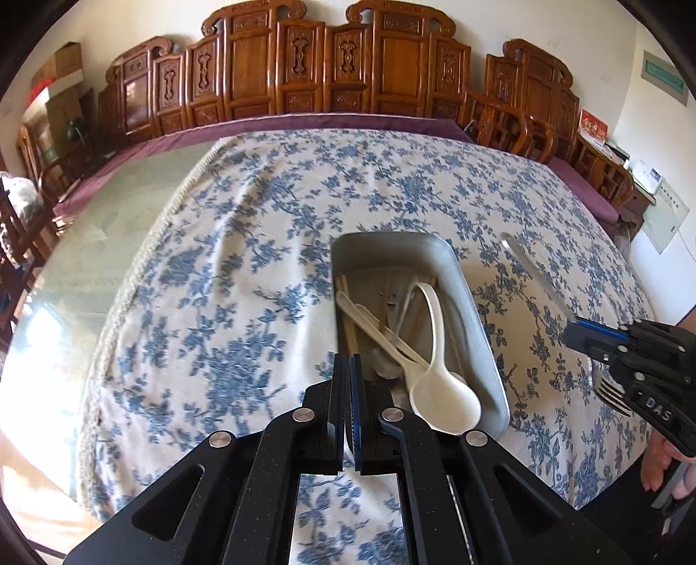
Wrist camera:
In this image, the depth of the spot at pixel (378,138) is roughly 554 mm.
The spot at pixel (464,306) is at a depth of 229 mm.
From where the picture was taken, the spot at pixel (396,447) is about 70 mm away.
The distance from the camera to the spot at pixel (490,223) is 379 mm.
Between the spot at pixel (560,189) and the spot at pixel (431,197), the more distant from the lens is the spot at pixel (560,189).
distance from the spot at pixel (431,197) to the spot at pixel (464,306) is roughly 249 mm
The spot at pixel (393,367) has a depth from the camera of 233 mm.
